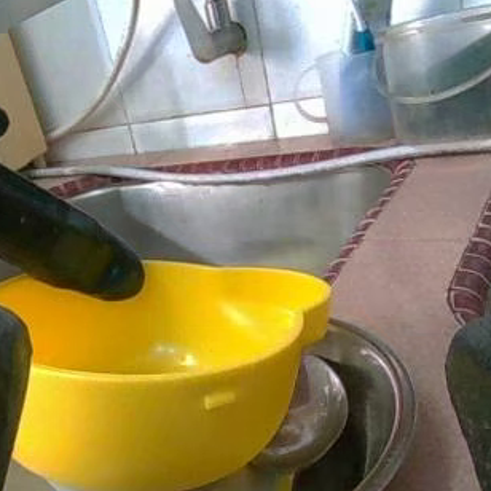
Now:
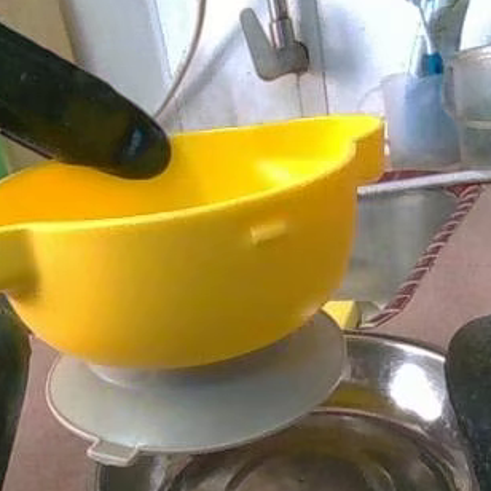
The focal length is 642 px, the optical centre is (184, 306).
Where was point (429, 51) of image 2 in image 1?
[359, 28]
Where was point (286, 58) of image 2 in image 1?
[223, 39]
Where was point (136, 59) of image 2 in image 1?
[76, 45]
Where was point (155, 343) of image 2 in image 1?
moved
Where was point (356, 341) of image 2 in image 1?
hidden
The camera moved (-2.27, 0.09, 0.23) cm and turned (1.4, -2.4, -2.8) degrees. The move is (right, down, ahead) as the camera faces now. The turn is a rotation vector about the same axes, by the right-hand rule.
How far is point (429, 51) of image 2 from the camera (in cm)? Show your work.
Same point in image 1: (359, 28)
Lens distortion: small
Without the rotation = (359, 28) rotated by (-1.4, 2.4, 2.8) degrees = (399, 53)
Parallax in x = 399 - 429 = -30 px
Pixels from centre = 399 - 184 = 215 px
Depth = (focal length * move right - pixels from centre * move ahead) / parallax = (642 * (-2.27) - 215 * 0.23) / (-30) = (-1457.34 - 49.45) / (-30) = -1506.79 / (-30) = 50.2 cm
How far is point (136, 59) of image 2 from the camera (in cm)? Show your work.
Same point in image 1: (76, 45)
Lens distortion: small
Without the rotation = (76, 45) rotated by (-1.4, 2.4, 2.8) degrees = (117, 60)
Parallax in x = 117 - 136 = -19 px
Pixels from centre = 117 - 184 = -67 px
Depth = (focal length * move right - pixels from centre * move ahead) / parallax = (642 * (-2.27) - (-67) * 0.23) / (-19) = (-1457.34 - (-15.41)) / (-19) = -1441.93 / (-19) = 75.9 cm
